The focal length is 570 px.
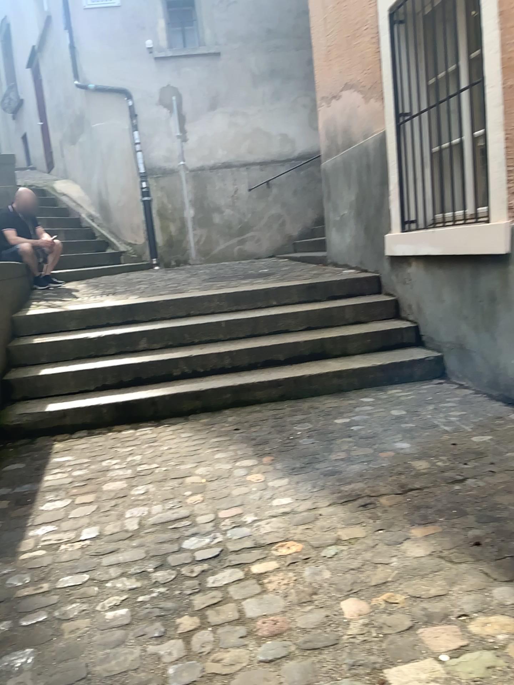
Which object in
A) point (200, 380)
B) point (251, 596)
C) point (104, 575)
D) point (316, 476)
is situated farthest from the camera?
point (200, 380)

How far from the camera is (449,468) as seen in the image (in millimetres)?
2256

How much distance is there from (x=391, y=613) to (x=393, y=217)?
3.07 metres

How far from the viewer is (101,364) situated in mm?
3645

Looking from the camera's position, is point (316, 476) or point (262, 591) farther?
point (316, 476)

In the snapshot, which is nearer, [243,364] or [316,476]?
[316,476]

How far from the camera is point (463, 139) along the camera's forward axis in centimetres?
328

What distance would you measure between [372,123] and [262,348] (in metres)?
1.84

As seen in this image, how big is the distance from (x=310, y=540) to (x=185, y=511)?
0.53 meters

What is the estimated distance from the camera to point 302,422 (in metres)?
2.98

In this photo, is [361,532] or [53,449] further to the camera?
[53,449]

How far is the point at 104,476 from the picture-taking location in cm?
251

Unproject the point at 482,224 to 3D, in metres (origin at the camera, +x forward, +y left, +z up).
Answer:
(2.90, -1.15, 0.56)

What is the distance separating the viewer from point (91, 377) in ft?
11.6

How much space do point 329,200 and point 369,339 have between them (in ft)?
4.99

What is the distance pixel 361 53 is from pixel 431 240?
5.40 feet

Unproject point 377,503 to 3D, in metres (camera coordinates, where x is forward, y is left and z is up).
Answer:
(2.02, -0.43, -0.59)

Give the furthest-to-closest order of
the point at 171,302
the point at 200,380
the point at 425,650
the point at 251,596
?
the point at 171,302
the point at 200,380
the point at 251,596
the point at 425,650

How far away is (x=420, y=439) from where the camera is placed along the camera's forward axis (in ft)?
8.55

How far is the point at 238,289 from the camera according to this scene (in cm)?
441

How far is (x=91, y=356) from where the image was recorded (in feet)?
12.2

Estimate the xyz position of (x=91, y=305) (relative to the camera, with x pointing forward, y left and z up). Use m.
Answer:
(4.28, 1.23, 0.22)

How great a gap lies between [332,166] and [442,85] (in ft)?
4.00
